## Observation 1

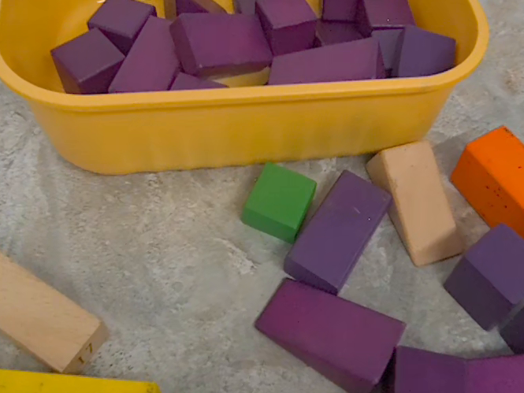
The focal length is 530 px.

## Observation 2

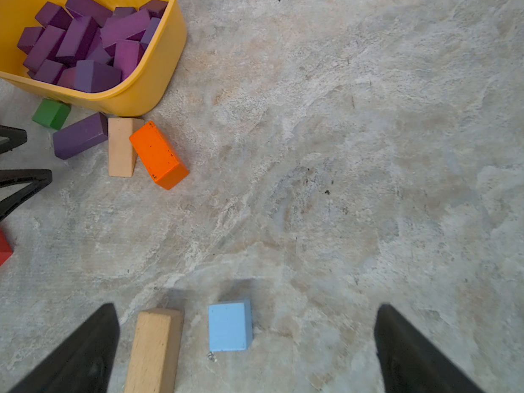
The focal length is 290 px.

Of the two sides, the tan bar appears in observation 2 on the left.
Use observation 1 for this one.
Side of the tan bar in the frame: right.
